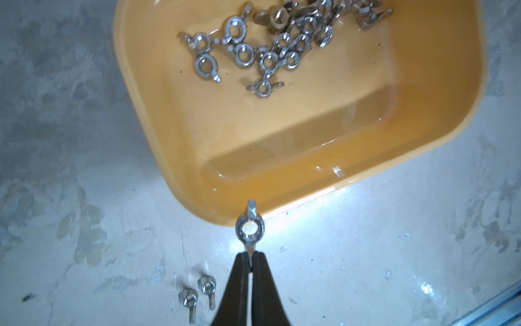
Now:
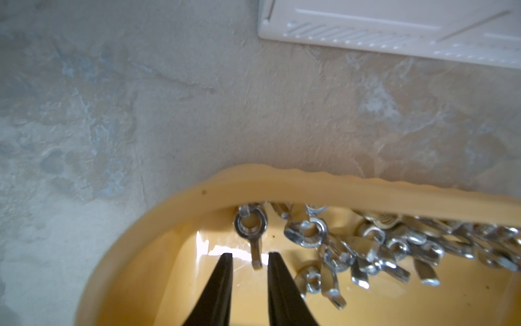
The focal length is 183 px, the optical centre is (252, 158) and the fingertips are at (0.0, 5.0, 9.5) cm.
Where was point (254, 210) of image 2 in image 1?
[205, 57]
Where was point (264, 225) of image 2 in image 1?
[215, 63]
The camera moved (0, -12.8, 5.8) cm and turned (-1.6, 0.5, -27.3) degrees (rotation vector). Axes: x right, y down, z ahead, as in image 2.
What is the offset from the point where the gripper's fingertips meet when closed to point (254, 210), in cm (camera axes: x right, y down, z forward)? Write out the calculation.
In image 1: (205, 57)
Lens distortion: small
Corrected for the turn = (205, 57) rotated by (1.6, -0.5, 27.3) degrees = (256, 39)
Disparity in y = 39 - 210 = -171 px
Pixels from centre = 39 - 158 = -119 px
Depth = (focal length * move down - pixels from centre * move ahead) / disparity = (183 * (-12.8) - (-119) * 5.8) / (-171) = (-2342.4 - (-690.2)) / (-171) = -1652.2 / (-171) = 9.7 cm
Right of the camera = (x - centre x) * depth / focal length = (254 - 252) * 9.7 / 183 = 0.1 cm
Down from the camera = (y - centre y) * depth / focal length = (210 - 158) * 9.7 / 183 = 2.8 cm
From the fingertips = (right, down, depth) - fingertips = (0.1, 2.8, 9.7) - (0.0, 5.0, 9.5) = (0.1, -2.2, 0.2) cm
Between the fingers? no
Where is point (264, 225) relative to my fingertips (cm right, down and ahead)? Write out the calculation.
In image 1: (215, 63)
Lens distortion: small
Corrected for the turn = (215, 63) rotated by (1.6, -0.5, 27.3) degrees = (263, 50)
Disparity in y = 50 - 225 = -175 px
Pixels from centre = 50 - 158 = -108 px
Depth = (focal length * move down - pixels from centre * move ahead) / disparity = (183 * (-12.8) - (-108) * 5.8) / (-175) = (-2342.4 - (-626.4)) / (-175) = -1716 / (-175) = 9.8 cm
Right of the camera: about 0.6 cm
Down from the camera: about 3.4 cm
From the fingertips = (right, down, depth) - fingertips = (0.6, 3.4, 9.8) - (0.0, 5.0, 9.5) = (0.6, -1.6, 0.3) cm
Between the fingers? maybe
